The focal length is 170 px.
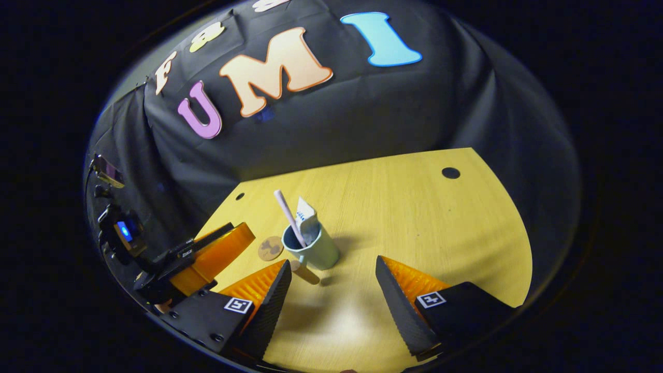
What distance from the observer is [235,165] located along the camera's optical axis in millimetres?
730

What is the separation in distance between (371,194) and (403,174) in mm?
127

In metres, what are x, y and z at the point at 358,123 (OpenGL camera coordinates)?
(0.086, 0.256, -0.507)

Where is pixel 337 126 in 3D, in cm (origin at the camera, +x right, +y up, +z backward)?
(1.7, 25.0, -52.9)

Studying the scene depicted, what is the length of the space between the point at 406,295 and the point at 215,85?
0.855m

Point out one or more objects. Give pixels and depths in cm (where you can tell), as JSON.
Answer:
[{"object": "toothbrush", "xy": [286, 209]}, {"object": "round brown coaster", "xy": [270, 248], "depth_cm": 36.0}, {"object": "cup", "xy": [317, 249], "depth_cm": 24.7}]

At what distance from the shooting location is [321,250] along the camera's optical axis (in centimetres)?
25.5

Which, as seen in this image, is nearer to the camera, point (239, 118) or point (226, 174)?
point (239, 118)

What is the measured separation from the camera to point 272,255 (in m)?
0.339

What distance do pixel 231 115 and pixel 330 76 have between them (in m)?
0.439

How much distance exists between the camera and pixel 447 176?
39.2 centimetres

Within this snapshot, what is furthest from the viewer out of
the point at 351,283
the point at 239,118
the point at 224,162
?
the point at 224,162

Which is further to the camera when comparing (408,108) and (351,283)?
(408,108)

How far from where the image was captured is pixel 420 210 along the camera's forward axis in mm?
346

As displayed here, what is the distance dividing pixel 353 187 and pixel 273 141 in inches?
15.13

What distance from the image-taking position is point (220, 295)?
2.54 inches

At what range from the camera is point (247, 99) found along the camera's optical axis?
18.94 inches

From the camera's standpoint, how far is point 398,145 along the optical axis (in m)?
0.534
